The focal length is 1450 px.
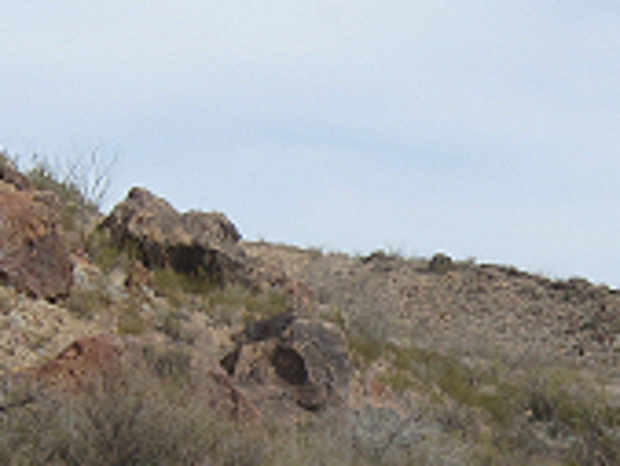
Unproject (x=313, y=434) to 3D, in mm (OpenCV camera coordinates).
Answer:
(70, 2669, 19337)

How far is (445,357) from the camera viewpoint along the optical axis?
33913 mm

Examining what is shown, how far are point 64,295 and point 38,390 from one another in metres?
11.2

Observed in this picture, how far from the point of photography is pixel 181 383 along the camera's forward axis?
15.1m

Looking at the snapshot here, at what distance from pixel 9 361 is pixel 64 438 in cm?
835

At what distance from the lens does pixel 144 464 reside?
13.1 meters

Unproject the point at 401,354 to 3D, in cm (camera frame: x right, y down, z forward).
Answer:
(205, 267, 3203)

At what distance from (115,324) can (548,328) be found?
25.0m

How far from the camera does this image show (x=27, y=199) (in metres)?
25.9

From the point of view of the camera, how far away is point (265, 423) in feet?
55.2

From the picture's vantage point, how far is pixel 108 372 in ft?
47.0

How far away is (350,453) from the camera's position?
1919 centimetres

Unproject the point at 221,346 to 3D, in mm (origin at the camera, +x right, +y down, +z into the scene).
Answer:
(-1452, 1907, 24601)

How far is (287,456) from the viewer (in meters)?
17.1

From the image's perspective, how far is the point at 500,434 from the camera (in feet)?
94.9
